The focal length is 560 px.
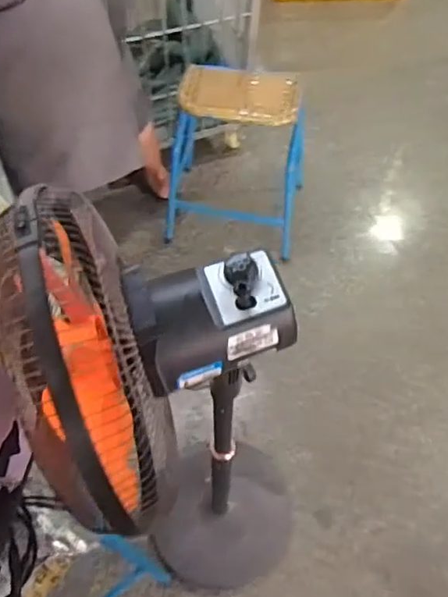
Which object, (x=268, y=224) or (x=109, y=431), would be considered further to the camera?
(x=268, y=224)

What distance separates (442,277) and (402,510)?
72.0 centimetres

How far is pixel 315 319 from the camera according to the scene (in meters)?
1.677

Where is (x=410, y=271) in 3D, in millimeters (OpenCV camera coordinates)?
(588, -86, 1760)

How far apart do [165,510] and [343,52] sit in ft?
7.063

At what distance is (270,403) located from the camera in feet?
5.051

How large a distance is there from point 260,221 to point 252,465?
82.8 cm

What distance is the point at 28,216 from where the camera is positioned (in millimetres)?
438

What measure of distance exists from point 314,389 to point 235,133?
0.983 metres

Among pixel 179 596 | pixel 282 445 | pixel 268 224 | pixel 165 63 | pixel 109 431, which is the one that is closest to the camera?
pixel 109 431

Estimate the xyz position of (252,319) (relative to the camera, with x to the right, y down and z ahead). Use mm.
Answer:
(27, 19, 527)

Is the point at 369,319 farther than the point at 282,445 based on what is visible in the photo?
Yes

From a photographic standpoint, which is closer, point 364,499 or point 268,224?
point 364,499

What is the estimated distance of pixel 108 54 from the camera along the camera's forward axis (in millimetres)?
1109

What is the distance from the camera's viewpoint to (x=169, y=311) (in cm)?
50.4

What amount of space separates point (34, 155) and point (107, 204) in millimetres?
626

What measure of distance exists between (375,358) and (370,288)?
9.62 inches

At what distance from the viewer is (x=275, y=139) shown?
6.562 feet

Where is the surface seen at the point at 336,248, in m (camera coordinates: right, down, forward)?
(0.368, -0.163, 1.820)

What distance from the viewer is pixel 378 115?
2.331 m

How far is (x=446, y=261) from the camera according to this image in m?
1.760

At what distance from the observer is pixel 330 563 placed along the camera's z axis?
4.393ft

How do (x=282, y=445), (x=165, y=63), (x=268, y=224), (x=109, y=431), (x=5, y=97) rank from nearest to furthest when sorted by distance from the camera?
(x=109, y=431) < (x=5, y=97) < (x=282, y=445) < (x=165, y=63) < (x=268, y=224)
